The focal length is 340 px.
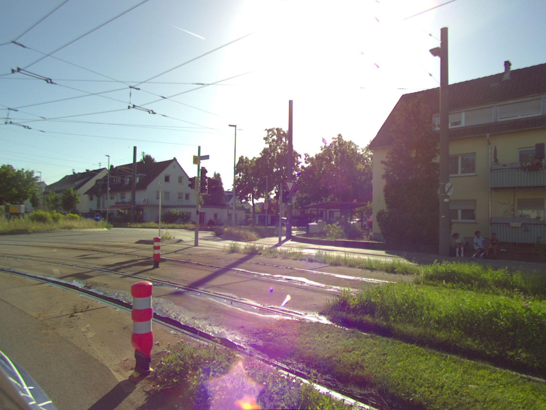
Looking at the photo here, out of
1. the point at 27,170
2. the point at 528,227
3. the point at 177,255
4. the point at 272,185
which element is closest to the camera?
the point at 177,255

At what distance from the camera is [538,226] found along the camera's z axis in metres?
16.4

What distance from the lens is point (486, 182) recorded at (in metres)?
19.2

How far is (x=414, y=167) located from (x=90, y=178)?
7923 centimetres

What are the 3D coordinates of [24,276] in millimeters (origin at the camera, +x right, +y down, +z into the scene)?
(-5769, 1623, 8183)

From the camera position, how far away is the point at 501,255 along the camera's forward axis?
13597 mm

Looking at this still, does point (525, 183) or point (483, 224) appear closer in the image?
point (525, 183)

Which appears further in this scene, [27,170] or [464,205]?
[27,170]

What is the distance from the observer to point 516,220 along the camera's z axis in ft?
55.8

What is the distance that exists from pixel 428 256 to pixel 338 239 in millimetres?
9023

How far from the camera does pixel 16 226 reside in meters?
21.8

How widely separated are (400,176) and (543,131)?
314 inches

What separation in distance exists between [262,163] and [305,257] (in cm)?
3444

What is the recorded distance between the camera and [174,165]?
58.6 m

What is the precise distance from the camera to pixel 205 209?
57216mm

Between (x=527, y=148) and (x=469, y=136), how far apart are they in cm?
294

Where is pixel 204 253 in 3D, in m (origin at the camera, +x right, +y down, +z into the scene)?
(-2.58, 1.79, 13.02)

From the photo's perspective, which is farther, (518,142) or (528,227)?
(518,142)

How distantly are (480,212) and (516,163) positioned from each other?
133 inches

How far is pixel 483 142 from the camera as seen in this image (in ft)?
63.4

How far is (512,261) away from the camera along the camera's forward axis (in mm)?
12782

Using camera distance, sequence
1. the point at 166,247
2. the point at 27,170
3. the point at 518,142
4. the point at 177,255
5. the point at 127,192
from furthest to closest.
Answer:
the point at 27,170 > the point at 127,192 > the point at 518,142 > the point at 166,247 > the point at 177,255

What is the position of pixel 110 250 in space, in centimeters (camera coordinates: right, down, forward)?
(-645, 176, 1388)
